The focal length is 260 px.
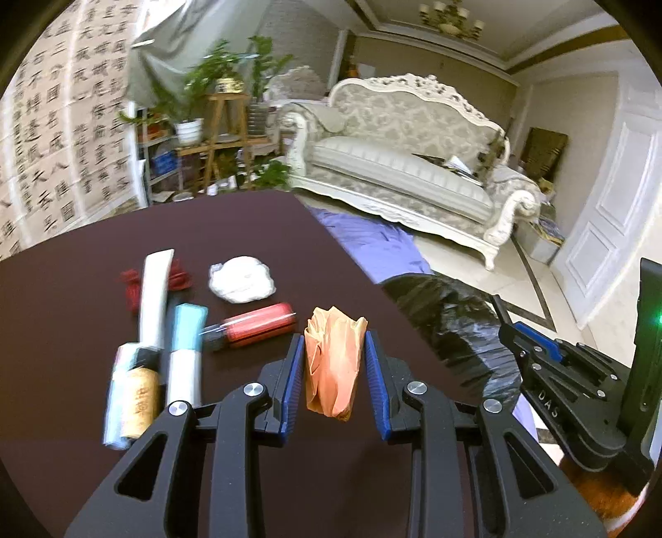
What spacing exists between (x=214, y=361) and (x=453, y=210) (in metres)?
1.59

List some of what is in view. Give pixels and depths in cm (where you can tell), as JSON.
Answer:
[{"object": "gold bottle", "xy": [143, 388], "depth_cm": 11.8}, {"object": "dark table", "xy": [74, 298]}, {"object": "red marker", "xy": [256, 323], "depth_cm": 17.8}, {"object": "white wad", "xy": [241, 279], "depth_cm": 19.8}, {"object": "crumpled orange paper", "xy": [333, 364], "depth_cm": 10.6}, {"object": "teal-capped tube", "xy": [187, 352], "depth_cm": 15.7}]

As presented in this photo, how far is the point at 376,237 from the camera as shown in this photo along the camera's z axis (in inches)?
60.55

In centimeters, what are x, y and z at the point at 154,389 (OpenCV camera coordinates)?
(-11.8, 7.2, 12.4)

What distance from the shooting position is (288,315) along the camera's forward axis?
18.8 centimetres

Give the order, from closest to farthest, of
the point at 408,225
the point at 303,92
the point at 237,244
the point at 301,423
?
the point at 301,423 → the point at 237,244 → the point at 408,225 → the point at 303,92

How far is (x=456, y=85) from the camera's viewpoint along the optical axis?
3.33 meters

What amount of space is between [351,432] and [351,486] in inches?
1.53

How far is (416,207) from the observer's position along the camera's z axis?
5.001 feet

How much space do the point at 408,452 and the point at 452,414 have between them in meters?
0.11

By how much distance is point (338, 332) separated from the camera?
0.375ft

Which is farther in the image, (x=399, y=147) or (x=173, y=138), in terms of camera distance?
(x=399, y=147)

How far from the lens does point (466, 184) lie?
53.32 inches

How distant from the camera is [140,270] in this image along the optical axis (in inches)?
8.38

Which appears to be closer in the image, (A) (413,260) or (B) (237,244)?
(B) (237,244)

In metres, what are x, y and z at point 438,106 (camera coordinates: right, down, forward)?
(0.874, -1.450, 1.623)

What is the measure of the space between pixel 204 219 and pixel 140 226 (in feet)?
0.32

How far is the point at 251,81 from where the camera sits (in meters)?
1.02
